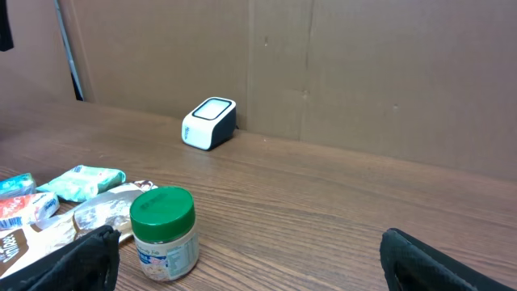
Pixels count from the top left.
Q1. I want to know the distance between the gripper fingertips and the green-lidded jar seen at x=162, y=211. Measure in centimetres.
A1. 20.1 centimeters.

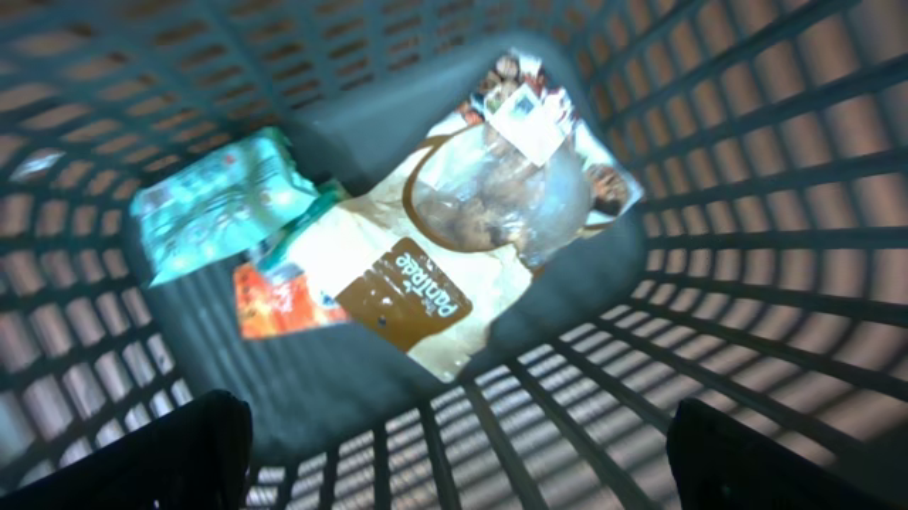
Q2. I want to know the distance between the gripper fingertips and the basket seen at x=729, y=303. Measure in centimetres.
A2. 24.6 centimeters.

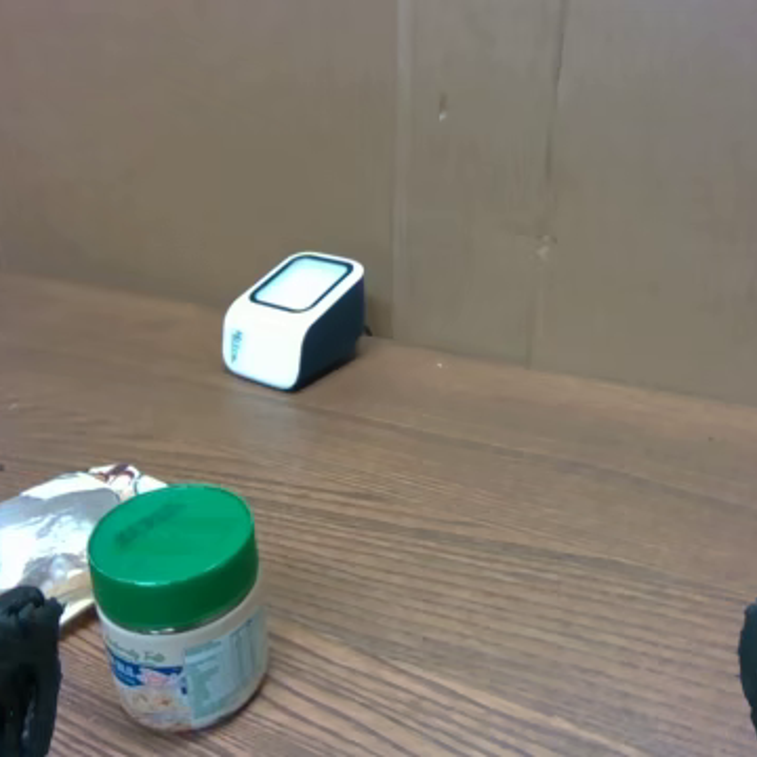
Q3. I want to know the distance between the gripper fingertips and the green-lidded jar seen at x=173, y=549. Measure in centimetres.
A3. 20.2 centimeters.

